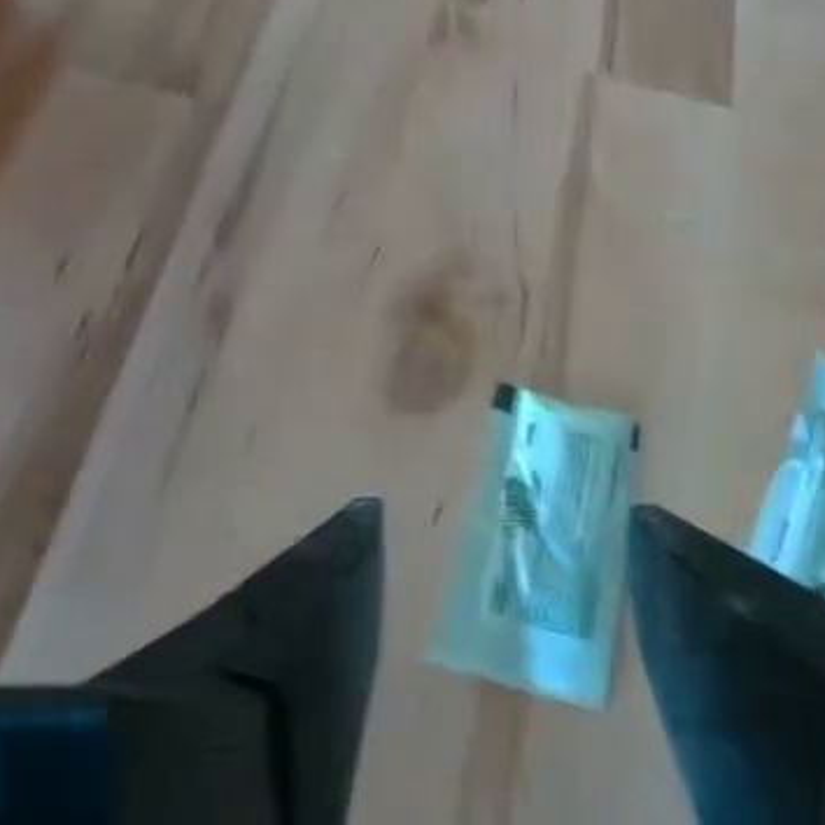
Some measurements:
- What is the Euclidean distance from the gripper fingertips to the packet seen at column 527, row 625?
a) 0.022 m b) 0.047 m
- b
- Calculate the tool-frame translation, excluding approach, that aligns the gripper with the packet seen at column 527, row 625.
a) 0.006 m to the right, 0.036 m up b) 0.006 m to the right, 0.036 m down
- b
